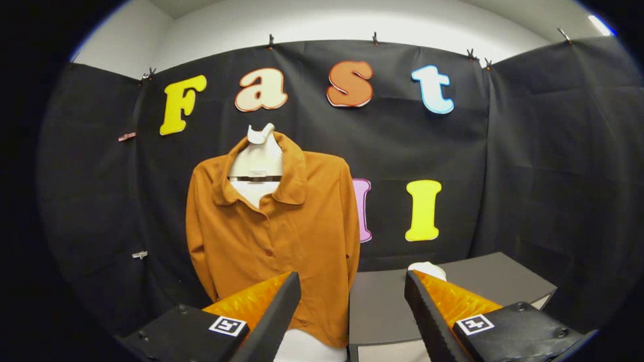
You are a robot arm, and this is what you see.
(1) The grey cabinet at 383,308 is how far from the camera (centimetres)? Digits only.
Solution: 39.9
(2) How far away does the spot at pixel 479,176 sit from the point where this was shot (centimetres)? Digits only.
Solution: 85.4
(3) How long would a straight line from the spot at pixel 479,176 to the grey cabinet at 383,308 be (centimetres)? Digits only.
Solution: 85.3
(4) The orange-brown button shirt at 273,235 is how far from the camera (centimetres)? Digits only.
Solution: 46.2
